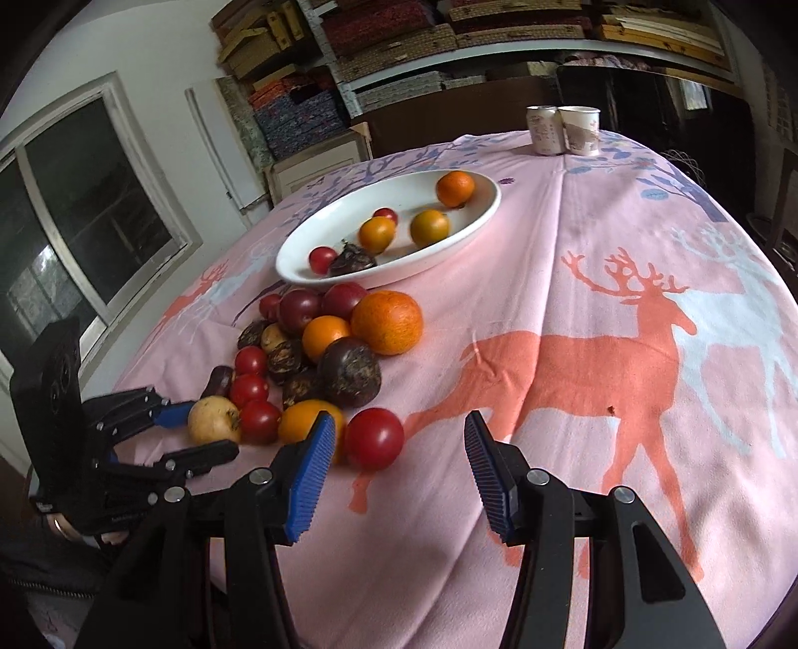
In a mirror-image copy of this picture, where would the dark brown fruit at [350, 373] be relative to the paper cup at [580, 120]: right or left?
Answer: right
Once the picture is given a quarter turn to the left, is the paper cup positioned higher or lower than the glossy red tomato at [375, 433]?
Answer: higher
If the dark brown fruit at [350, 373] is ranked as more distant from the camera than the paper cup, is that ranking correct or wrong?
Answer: wrong
